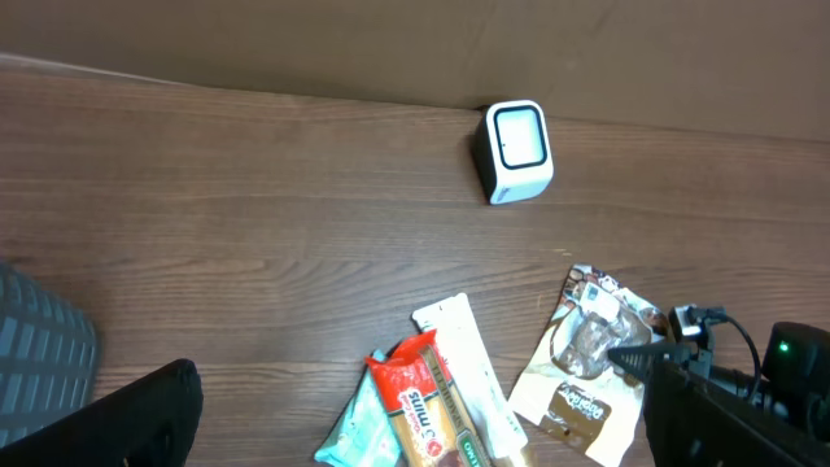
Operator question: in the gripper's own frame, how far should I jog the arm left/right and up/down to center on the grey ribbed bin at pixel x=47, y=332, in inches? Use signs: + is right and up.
[-12.4, -6.2]
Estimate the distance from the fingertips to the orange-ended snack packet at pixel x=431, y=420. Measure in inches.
15.5
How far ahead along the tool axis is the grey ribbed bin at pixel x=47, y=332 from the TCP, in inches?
8.2
